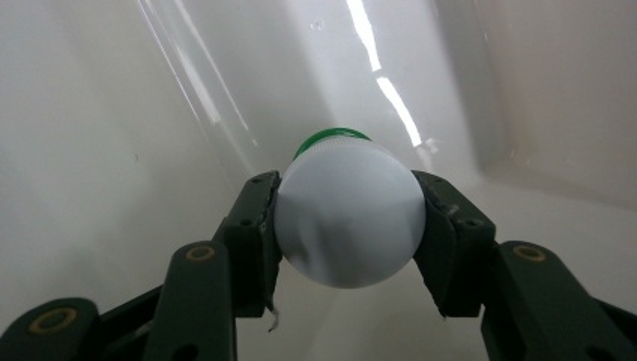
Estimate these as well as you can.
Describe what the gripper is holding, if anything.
The gripper is holding a white object with a round end and a green part behind it.

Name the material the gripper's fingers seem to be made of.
Hard plastic, it seems

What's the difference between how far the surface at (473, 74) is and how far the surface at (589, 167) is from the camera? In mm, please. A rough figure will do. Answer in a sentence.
How much farther the surface at (473, 74) is than the surface at (589, 167) from the camera: 23 mm.

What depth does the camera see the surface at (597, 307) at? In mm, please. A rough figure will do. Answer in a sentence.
The distance from the camera to the surface at (597, 307) is 56 mm.

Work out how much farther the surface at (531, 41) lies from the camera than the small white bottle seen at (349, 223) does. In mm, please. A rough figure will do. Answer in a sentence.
Depth-wise, the surface at (531, 41) exceeds the small white bottle seen at (349, 223) by 63 mm.

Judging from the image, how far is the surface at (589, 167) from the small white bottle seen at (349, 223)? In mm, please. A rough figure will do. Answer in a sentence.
From the surface at (589, 167) to the small white bottle seen at (349, 223) it is 123 mm.

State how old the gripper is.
Can't tell from the photo

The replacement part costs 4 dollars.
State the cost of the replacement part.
The replacement part costs 4 dollars.

